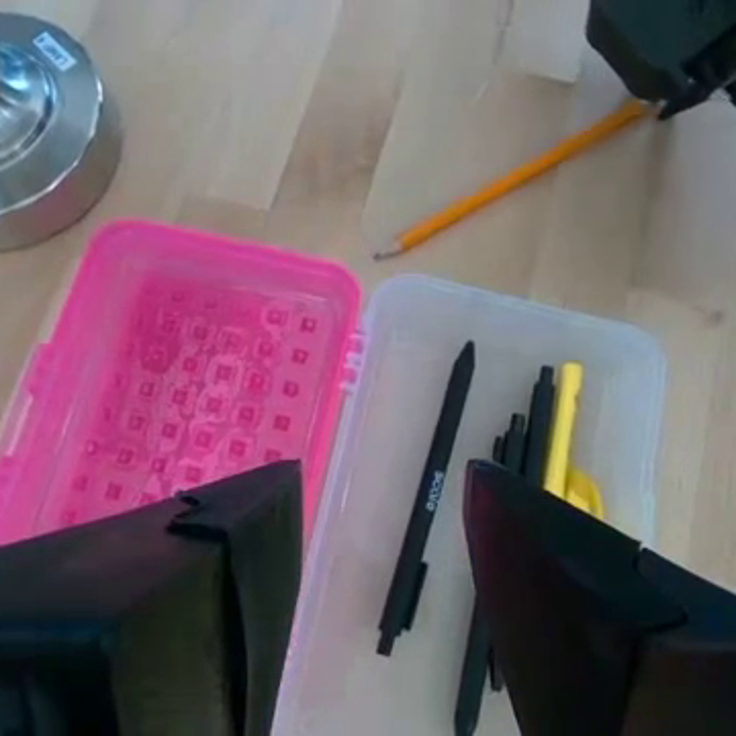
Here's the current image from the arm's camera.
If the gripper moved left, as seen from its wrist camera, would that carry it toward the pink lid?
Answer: Yes.
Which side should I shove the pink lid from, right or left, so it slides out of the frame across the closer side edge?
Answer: Right.
